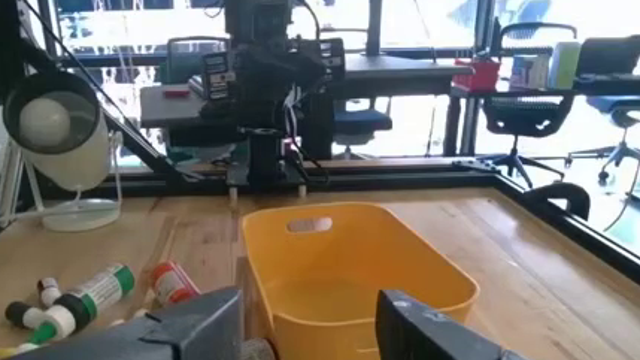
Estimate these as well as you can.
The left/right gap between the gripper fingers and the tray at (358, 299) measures 73mm right.
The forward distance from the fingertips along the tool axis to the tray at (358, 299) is 315mm.
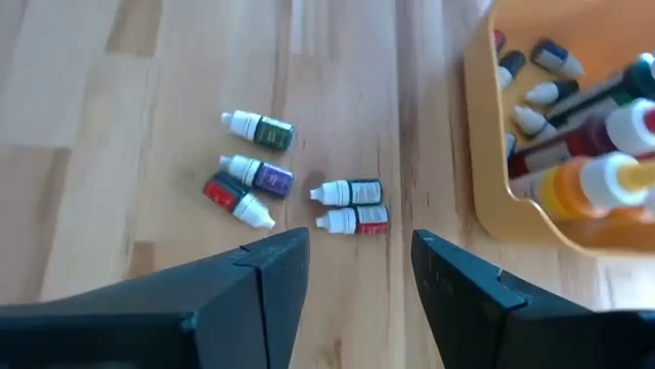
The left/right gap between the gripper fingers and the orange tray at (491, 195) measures 94mm right.
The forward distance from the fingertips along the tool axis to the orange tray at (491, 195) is 110mm.
